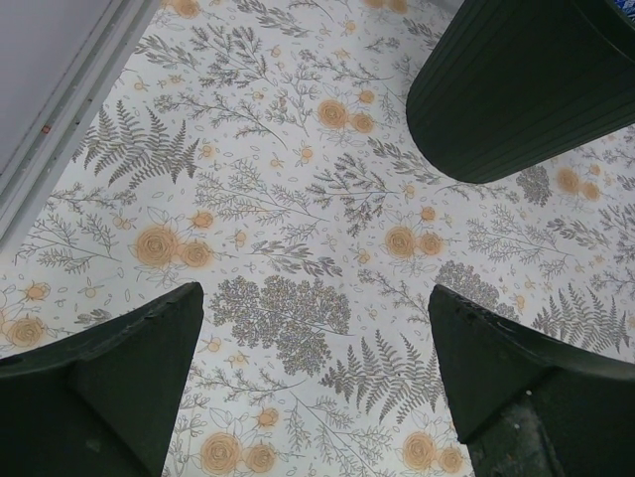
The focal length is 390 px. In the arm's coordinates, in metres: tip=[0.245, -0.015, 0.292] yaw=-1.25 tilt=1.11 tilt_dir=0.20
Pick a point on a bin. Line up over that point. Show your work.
Bin: at (526, 89)
Going straight down, the gripper lands at: (255, 319)
Offset right in the picture ≈ 0.209 m
Offset up in the picture ≈ 0.190 m
Picture right, in the arm's axes = (cos(yaw), sin(yaw)) = (cos(-1.25), sin(-1.25)) = (0.315, -0.949)
Picture up, in the arm's axes = (-sin(yaw), cos(yaw)) = (0.949, 0.315)
Move = offset right × picture right + offset up × picture up = 0.209 × (0.315, -0.949) + 0.190 × (0.949, 0.315) = (0.246, -0.138) m
Target = tip + move = (0.245, -0.015) + (0.246, -0.138) = (0.491, -0.153) m
Length of the move = √(0.246² + (-0.138)²) = 0.282 m
Lined up before the move (within 0.02 m)? 0.282 ≥ 0.02, so no
